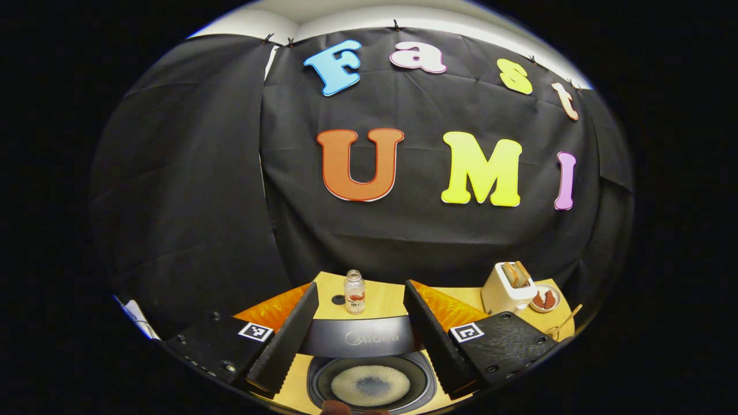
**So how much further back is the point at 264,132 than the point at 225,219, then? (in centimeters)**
10.6

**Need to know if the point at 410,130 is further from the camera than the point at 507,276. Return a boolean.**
true

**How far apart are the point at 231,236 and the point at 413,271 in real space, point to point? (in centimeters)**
77.5

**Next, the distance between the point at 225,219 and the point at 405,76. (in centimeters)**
96.2

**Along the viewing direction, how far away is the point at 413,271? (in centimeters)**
71.9

